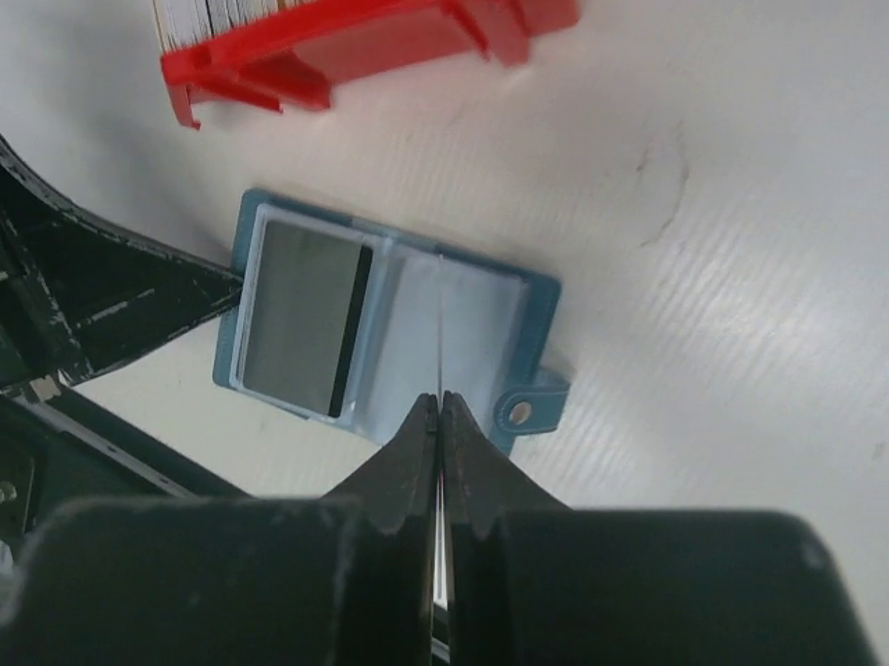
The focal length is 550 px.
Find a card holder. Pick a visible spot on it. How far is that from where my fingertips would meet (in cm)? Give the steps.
Where the fingertips would meet: at (435, 396), depth ~ 14.9 cm
Card holder: at (310, 262), depth ~ 24.8 cm
Forward = object depth - fingertip depth = 24.8 - 14.9 = 9.9 cm
Right of the fingertips ~ -5.7 cm
Down from the fingertips ~ -4.9 cm
Total distance = sqrt(forward**2 + right**2 + down**2) = sqrt(9.9**2 + (-5.7)**2 + (-4.9)**2) = 12.4 cm
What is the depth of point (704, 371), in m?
0.220
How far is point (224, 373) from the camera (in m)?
0.284
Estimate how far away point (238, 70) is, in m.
0.189
